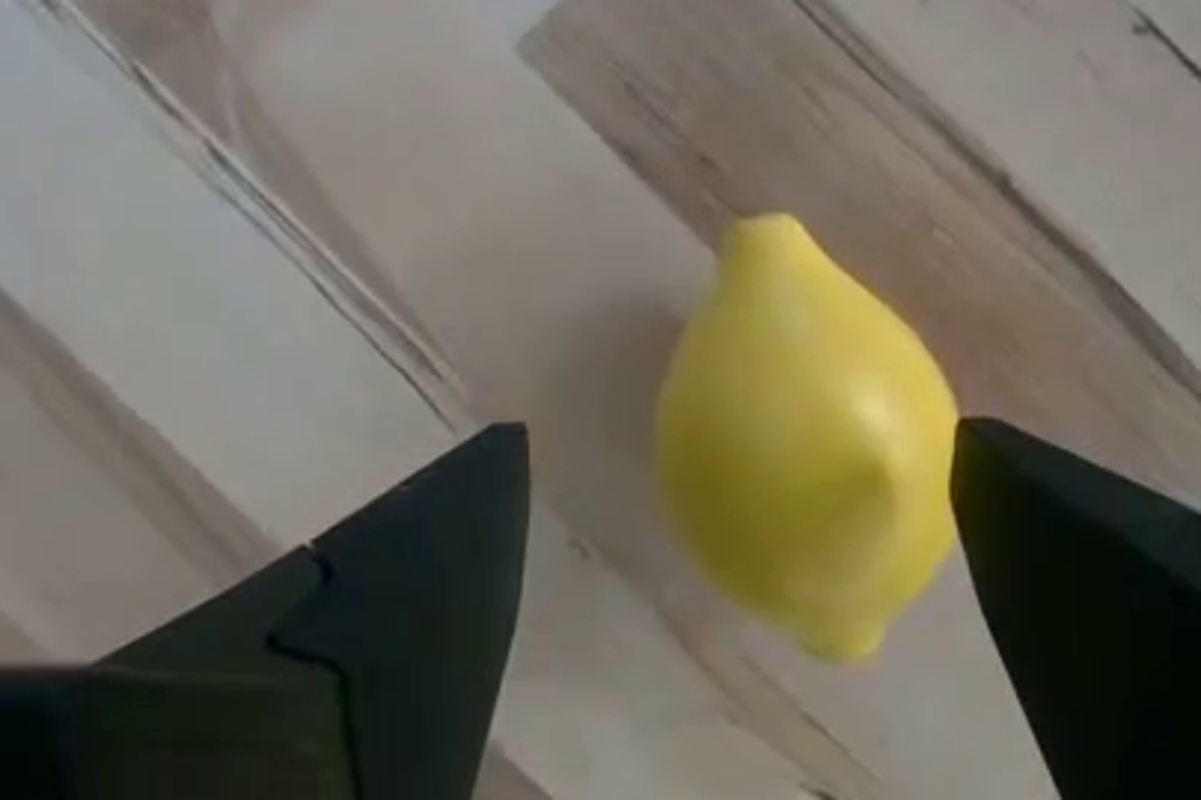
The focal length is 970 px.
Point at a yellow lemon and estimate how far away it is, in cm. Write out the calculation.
Pixel: (810, 411)
Endpoints: (684, 334), (936, 570)
Apparent size = √((936 − 684)² + (570 − 334)²) = 345 px
Real size ≈ 4.8 cm
Distance from the camera = focal length × real size ÷ apparent size = 970 × 4.8 ÷ 345 = 13.5 cm
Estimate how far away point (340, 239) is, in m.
0.16
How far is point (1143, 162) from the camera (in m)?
0.16
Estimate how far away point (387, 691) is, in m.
0.07
